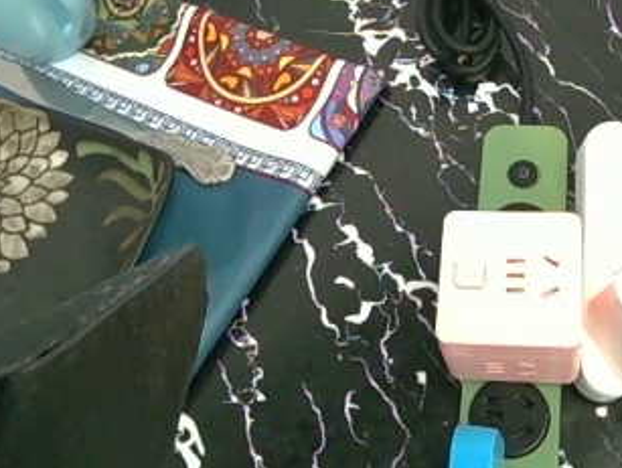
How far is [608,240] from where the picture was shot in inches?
14.27

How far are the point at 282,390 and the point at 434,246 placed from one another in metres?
0.109

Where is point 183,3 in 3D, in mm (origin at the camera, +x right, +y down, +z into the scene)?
(-85, -156, 541)

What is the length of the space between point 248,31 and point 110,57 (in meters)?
0.100

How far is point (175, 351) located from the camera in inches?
5.56

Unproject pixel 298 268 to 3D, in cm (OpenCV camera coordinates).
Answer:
(-0.5, 1.8, 44.7)

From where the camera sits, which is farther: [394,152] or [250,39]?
[250,39]

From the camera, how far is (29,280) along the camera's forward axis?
47.5 cm

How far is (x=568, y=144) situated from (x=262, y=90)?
190 millimetres

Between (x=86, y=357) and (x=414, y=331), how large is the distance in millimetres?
321

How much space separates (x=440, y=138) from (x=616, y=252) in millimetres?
136

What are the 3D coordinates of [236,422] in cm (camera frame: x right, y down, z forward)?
(-3.6, 9.5, 42.1)

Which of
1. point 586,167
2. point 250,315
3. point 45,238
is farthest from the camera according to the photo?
point 45,238

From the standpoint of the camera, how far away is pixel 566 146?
0.402 m

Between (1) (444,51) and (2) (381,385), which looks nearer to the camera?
(2) (381,385)

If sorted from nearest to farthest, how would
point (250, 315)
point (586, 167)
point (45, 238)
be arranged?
point (586, 167) < point (250, 315) < point (45, 238)

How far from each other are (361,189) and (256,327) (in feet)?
0.316

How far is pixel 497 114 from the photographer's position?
45.5 centimetres

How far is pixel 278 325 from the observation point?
1.433ft

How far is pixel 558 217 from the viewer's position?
1.063ft

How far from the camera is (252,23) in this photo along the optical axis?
0.531 m

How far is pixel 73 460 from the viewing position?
0.345ft

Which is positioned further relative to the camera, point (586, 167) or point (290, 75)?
point (290, 75)
